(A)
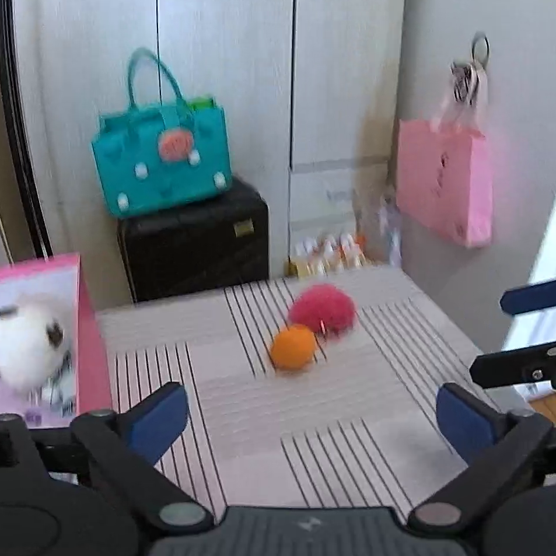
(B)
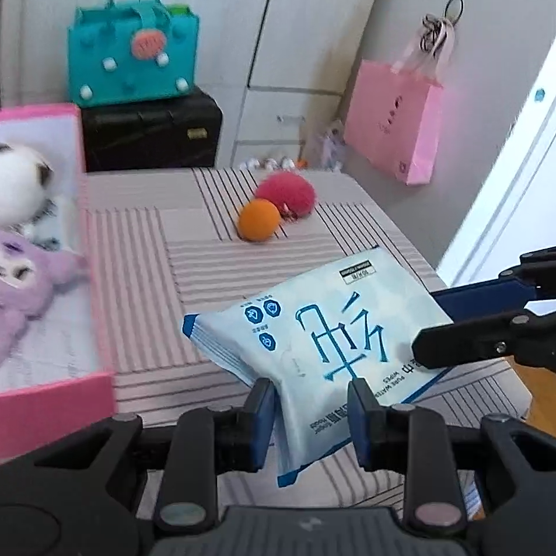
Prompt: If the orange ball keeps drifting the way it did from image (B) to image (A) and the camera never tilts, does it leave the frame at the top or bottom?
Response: bottom

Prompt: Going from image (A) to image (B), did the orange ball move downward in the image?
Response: no

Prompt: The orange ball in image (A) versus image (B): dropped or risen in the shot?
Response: dropped

